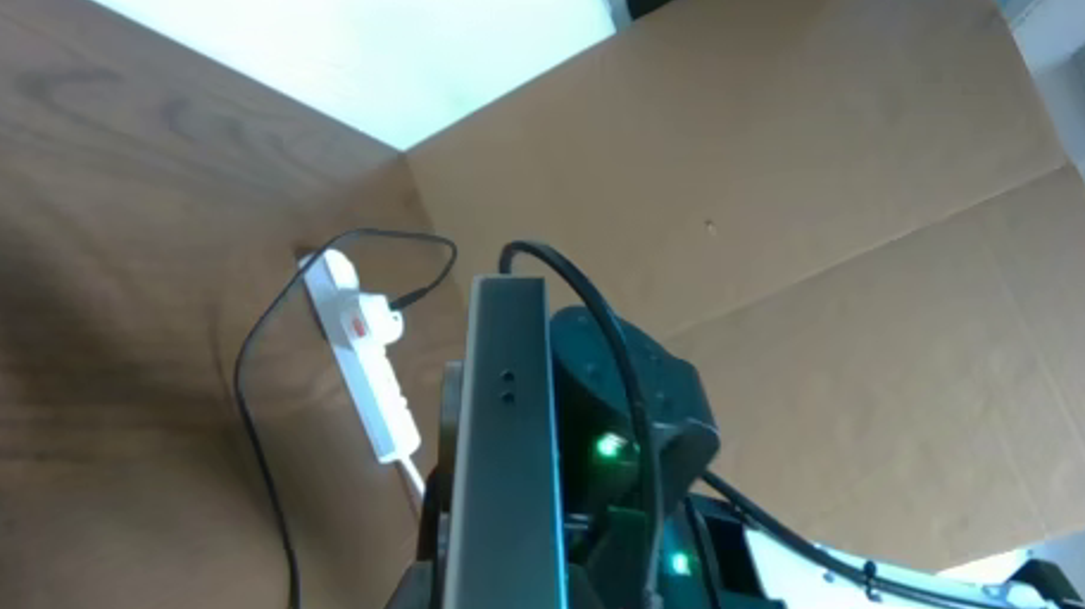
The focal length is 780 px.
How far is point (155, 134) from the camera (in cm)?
59.5
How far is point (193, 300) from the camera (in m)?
0.56
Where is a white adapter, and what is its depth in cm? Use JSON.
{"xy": [360, 322], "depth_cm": 70.0}
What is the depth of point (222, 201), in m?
0.65
